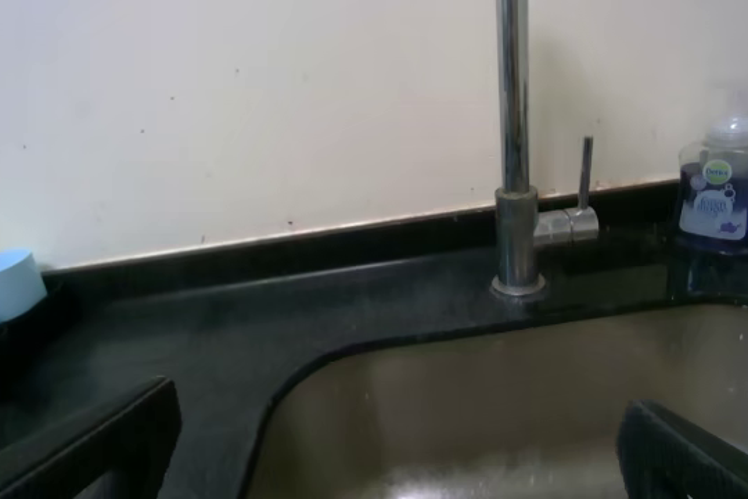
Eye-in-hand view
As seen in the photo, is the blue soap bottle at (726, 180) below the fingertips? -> No
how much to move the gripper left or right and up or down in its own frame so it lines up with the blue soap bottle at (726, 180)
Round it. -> Right: 0.30 metres; down: 0.06 metres
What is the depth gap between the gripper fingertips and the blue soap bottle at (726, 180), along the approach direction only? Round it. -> 0.33 metres
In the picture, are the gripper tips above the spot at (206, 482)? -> Yes
